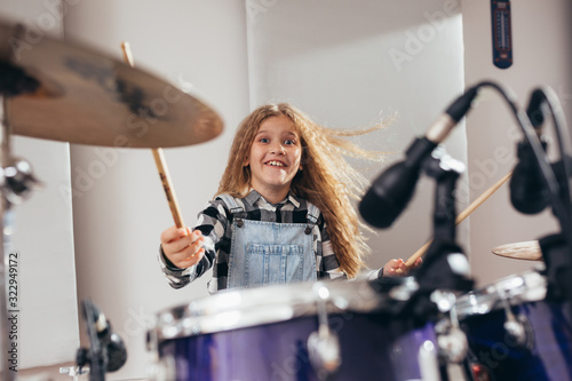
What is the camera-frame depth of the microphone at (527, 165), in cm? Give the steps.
Opposite edges: (532, 92), (538, 213)
Actual span parallel to the image plane ≈ 15.2 cm
Span in pixels = √((538 - 532)² + (213 - 92)²) = 121 px
Focal length ≈ 500 px
Distance from the camera = focal length × actual span / span in pixels = 500 × 15.2 / 121 = 62.8 cm
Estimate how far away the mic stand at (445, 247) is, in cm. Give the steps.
Opposite edges: (440, 149), (440, 289)
Actual span parallel to the image plane ≈ 15.7 cm
Span in pixels = 289 - 149 = 140 px
Distance from the camera = focal length × actual span / span in pixels = 500 × 15.7 / 140 = 56.1 cm
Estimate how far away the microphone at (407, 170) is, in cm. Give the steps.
Opposite edges: (466, 91), (375, 228)
Actual span parallel to the image plane ≈ 19.2 cm
Span in pixels = √((466 - 375)² + (228 - 91)²) = 164 px
Distance from the camera = focal length × actual span / span in pixels = 500 × 19.2 / 164 = 58.5 cm
